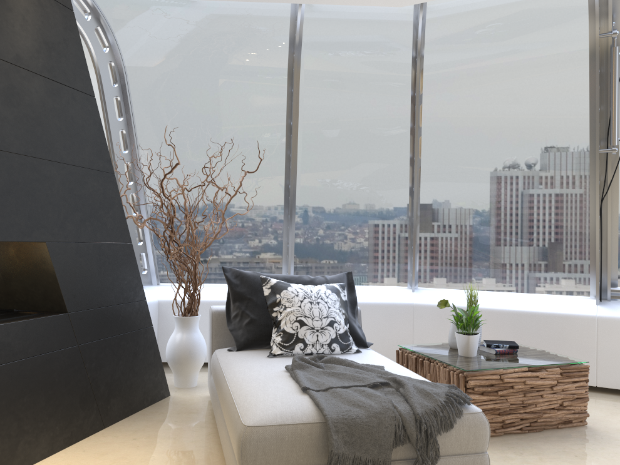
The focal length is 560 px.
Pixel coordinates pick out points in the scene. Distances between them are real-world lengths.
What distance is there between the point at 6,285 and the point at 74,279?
383mm

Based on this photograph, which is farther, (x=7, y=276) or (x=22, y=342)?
(x=7, y=276)

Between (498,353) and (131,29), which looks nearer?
(498,353)

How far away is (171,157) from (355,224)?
1.91 meters

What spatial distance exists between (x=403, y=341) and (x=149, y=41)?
359cm

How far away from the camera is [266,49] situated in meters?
5.02

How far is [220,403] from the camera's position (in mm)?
3252

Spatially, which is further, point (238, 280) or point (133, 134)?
point (133, 134)

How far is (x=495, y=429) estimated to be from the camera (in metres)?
3.43

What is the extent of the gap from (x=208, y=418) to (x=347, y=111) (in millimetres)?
3044

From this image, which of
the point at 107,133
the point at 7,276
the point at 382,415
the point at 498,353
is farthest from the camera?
the point at 107,133

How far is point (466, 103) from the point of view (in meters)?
5.07

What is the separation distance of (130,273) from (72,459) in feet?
3.93

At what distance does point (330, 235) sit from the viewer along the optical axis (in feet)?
18.4

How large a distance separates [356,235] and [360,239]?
65 mm

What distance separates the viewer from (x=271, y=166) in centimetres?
538

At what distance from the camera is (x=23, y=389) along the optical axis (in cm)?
281

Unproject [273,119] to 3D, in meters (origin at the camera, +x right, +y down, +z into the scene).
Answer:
(-0.35, -1.07, 5.26)

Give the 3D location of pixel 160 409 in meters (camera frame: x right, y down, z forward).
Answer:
(-1.04, 1.24, 3.86)

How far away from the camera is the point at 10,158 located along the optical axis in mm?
2718

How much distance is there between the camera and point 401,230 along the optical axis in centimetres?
562

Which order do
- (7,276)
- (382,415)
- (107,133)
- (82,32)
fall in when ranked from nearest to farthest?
(382,415)
(7,276)
(82,32)
(107,133)

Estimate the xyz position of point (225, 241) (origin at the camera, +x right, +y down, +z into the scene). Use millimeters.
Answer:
(-844, 94, 5561)
